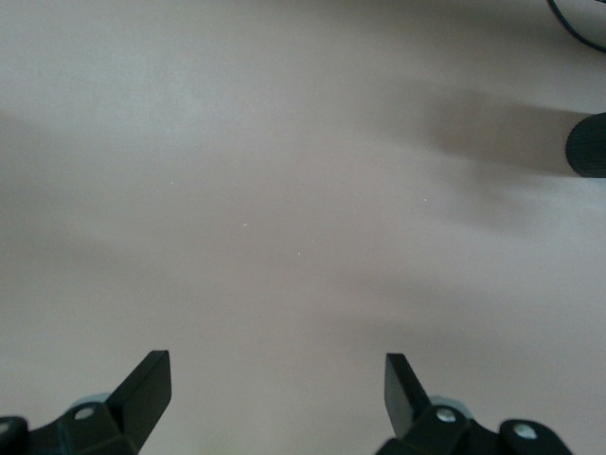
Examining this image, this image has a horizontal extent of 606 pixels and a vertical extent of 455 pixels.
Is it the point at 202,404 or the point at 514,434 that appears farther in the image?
the point at 202,404

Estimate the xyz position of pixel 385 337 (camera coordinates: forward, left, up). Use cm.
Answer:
(60.6, -13.3, -18.0)

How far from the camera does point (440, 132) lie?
556 millimetres

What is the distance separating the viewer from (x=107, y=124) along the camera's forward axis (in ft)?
1.819

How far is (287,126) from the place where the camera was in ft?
1.821

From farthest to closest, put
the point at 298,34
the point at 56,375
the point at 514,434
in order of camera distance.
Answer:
the point at 56,375 > the point at 298,34 > the point at 514,434

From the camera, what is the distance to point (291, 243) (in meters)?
0.582

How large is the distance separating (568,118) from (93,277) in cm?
78.6

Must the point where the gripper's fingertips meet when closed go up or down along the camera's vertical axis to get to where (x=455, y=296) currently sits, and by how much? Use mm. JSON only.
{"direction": "down", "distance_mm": 50}

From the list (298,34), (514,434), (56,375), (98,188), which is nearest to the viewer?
(514,434)

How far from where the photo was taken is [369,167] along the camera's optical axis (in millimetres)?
565

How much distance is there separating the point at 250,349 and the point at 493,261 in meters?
0.422

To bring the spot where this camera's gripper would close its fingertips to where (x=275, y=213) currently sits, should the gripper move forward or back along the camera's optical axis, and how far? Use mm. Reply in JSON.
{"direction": "forward", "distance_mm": 412}

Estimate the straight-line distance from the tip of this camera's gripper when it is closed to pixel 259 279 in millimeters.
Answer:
432

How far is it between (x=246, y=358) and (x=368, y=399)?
0.720 ft

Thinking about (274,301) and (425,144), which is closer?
(425,144)

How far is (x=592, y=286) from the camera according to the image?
0.592 meters

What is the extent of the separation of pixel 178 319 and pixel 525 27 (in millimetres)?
696

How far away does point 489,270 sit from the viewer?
58.8cm

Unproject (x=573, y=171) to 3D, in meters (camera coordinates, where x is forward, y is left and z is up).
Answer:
(0.564, -0.416, 0.090)

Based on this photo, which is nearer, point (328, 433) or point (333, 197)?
point (333, 197)

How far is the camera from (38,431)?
106 mm

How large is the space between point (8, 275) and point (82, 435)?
649 mm

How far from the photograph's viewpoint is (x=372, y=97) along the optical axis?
548 mm

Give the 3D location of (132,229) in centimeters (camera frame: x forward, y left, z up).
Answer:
(57.9, 27.5, -0.1)

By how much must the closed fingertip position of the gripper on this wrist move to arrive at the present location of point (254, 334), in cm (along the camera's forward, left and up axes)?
(44.1, 7.4, -11.4)

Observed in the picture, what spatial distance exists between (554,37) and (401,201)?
32.4cm
